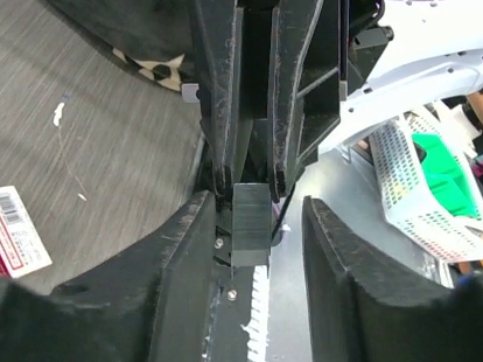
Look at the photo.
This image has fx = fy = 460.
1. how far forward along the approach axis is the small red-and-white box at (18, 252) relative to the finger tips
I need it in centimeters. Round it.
7 cm
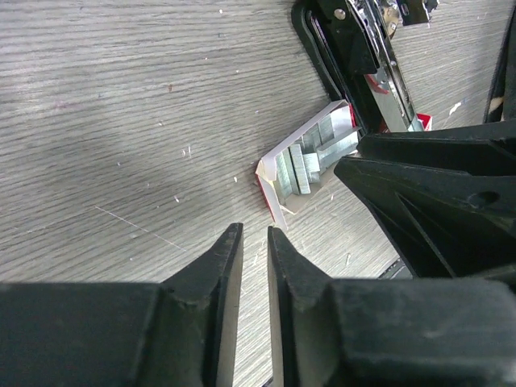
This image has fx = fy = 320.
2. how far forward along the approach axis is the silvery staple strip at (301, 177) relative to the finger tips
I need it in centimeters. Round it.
5 cm
